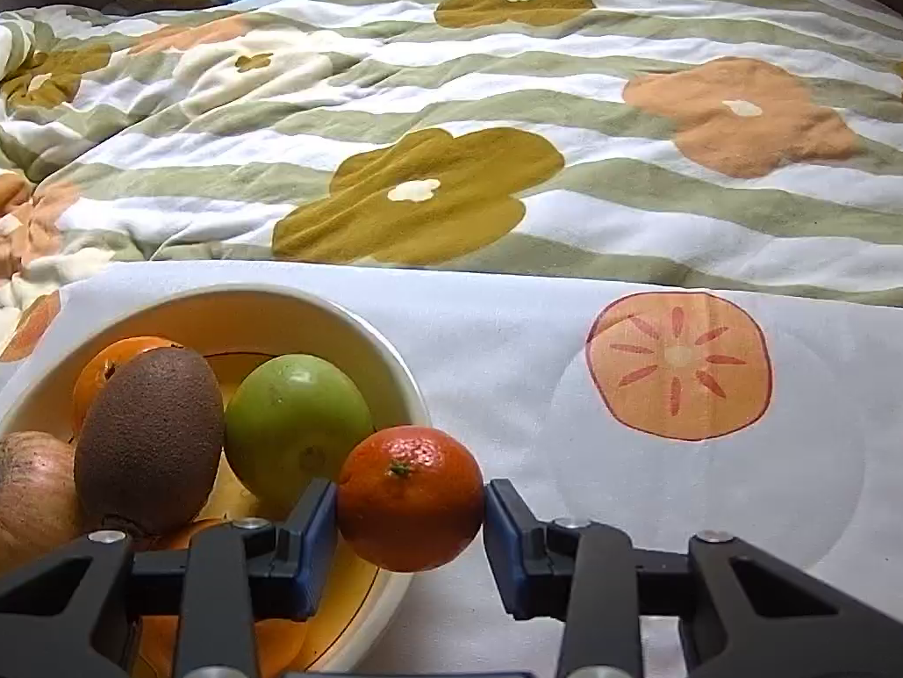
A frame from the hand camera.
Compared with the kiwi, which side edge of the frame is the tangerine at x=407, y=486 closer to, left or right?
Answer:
right
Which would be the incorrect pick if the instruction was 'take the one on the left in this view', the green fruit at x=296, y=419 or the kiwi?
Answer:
the green fruit
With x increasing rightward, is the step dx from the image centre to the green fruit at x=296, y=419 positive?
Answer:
no
